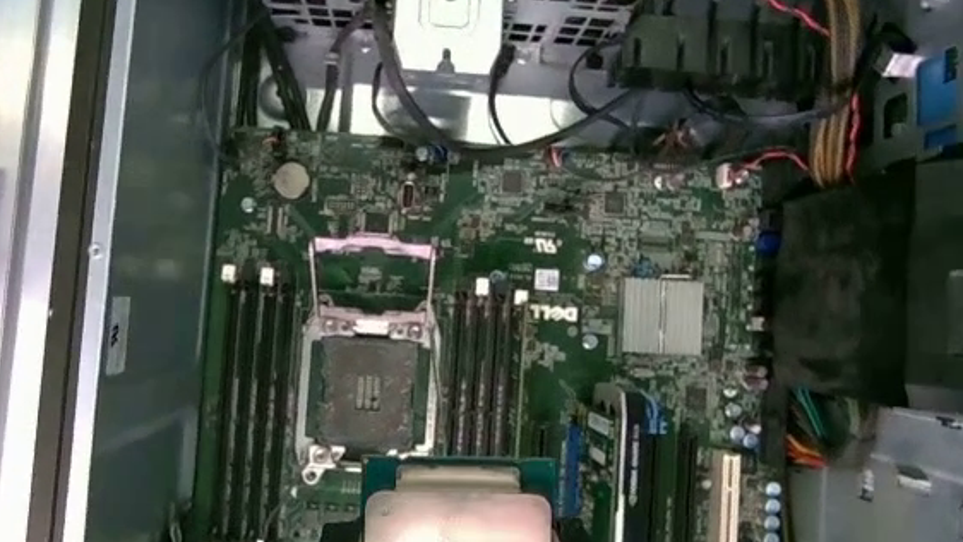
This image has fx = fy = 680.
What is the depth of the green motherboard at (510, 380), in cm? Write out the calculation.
True size ≈ 30.6 cm
Edges: (206, 370), (761, 389)
Size in the image = sqrt((761 - 206)^2 + (389 - 370)^2) = 555 px
Depth = focal length * true size / size in the image = 680 * 30.6 / 555 = 37.5 cm
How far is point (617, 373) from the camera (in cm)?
37.7
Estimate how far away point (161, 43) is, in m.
0.27
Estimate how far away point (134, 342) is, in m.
0.28
